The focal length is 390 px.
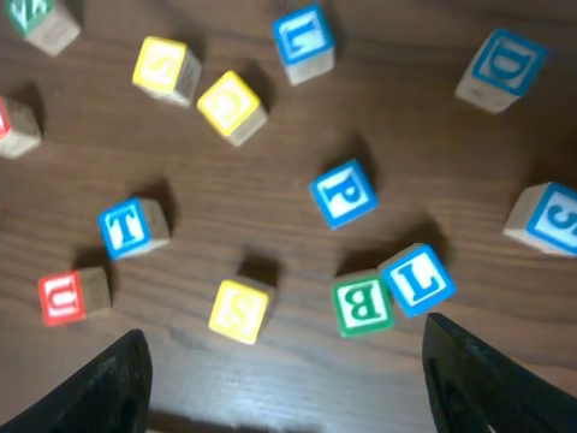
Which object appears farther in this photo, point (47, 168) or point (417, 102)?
point (47, 168)

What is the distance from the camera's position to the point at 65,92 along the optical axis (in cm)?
28.6

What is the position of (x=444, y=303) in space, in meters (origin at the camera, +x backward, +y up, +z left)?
(-0.243, -0.054, -0.096)

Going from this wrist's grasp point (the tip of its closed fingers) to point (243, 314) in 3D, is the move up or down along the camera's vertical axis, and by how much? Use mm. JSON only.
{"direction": "down", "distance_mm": 23}

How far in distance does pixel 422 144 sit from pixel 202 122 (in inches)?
5.81

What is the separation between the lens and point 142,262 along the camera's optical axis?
271mm

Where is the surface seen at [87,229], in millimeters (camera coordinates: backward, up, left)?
(-279, -9, 147)

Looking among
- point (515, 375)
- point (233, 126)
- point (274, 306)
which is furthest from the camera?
point (274, 306)

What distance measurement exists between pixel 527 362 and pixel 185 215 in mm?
232

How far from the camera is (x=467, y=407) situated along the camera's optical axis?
82mm

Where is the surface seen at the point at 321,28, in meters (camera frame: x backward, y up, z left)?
(-0.230, 0.112, -0.020)

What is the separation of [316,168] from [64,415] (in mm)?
213

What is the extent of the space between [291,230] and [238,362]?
9.5 cm

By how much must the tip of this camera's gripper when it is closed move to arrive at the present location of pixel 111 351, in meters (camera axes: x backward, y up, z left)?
(0.014, 0.006, 0.034)

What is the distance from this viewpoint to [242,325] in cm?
22.9

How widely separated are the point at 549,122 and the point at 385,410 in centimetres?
20.3

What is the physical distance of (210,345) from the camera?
0.859 feet

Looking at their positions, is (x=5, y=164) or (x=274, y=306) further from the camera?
(x=5, y=164)

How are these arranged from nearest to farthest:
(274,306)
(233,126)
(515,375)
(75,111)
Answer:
(515,375) → (233,126) → (274,306) → (75,111)

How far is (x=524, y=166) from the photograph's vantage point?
0.787 feet

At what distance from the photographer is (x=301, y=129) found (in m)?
0.26

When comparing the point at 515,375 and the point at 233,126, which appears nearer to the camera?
the point at 515,375

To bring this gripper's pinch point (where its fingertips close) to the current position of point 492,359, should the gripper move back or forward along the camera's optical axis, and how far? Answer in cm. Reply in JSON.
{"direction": "back", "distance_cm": 2.3}

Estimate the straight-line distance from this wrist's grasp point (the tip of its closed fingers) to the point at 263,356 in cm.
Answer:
17.2

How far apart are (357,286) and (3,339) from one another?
0.876ft

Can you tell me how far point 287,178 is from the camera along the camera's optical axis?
260mm

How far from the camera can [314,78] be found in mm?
260
